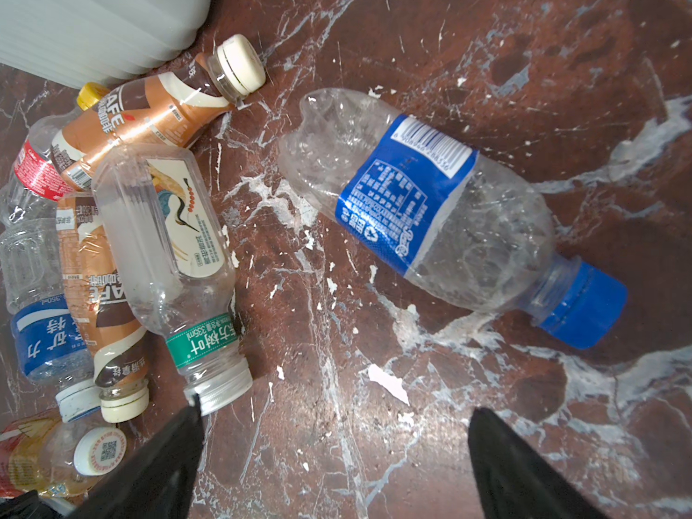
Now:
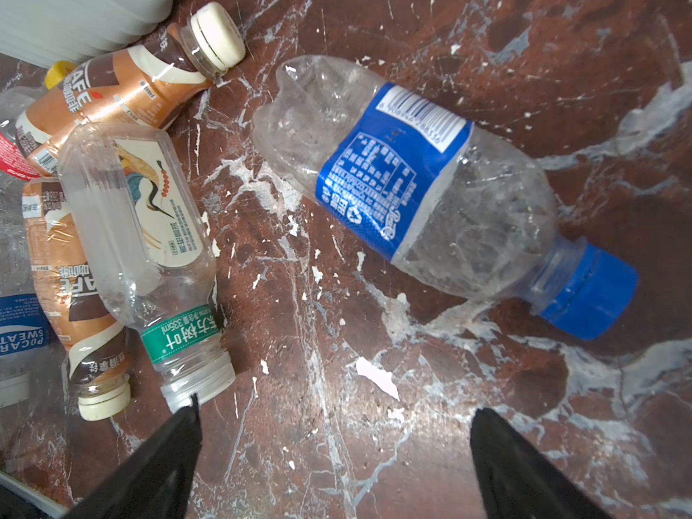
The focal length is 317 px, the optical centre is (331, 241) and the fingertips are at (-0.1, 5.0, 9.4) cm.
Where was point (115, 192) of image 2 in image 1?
[145, 206]
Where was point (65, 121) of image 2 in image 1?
[98, 141]
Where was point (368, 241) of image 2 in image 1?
[383, 257]
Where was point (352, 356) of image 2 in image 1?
[365, 363]
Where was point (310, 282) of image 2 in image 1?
[325, 293]
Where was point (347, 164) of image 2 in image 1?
[365, 188]
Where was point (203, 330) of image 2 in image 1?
[224, 337]
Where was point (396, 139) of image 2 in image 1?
[409, 166]
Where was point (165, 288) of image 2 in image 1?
[190, 297]
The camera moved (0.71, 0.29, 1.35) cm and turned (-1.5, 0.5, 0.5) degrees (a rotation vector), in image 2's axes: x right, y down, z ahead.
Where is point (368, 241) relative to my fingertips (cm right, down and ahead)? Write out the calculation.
Match in image 1: (383, 257)
Lens distortion: small
Corrected for the turn = (383, 257) rotated by (1.5, -0.5, -0.5) degrees = (380, 248)
Disparity in x = 380 − 368 = 12 px
Pixels from centre = 380 − 331 = 49 px
Depth = (focal length × move right − pixels from centre × move ahead) ÷ disparity = (317 × 0.71 − 49 × 1.35) ÷ 12 = (225.07 − 66.15) ÷ 12 = 158.92 ÷ 12 = 13.2 cm
Right of the camera = (x − centre x) × depth ÷ focal length = (368 − 331) × 13.2 ÷ 317 = 1.5 cm
Down from the camera = (y − centre y) × depth ÷ focal length = (241 − 241) × 13.2 ÷ 317 = 0.0 cm
From the fingertips = (right, down, depth) − fingertips = (1.5, 0.0, 13.2) − (-0.1, 5.0, 9.4) = (1.6, -5.0, 3.8) cm
Between the fingers? no
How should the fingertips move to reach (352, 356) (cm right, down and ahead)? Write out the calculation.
Match in image 1: (365, 363)
Lens distortion: small
Corrected for the turn = (365, 363) rotated by (1.5, -0.5, -0.5) degrees = (363, 353)
Disparity in x = 363 − 352 = 11 px
Pixels from centre = 363 − 331 = 32 px
Depth = (focal length × move right − pixels from centre × move ahead) ÷ disparity = (317 × 0.71 − 32 × 1.35) ÷ 11 = (225.07 − 43.2) ÷ 11 = 181.87 ÷ 11 = 16.5 cm
Right of the camera ≈ 1.1 cm
Down from the camera ≈ 5.6 cm
From the fingertips = (right, down, depth) − fingertips = (1.1, 5.6, 16.5) − (-0.1, 5.0, 9.4) = (1.2, 0.6, 7.1) cm
Between the fingers? no
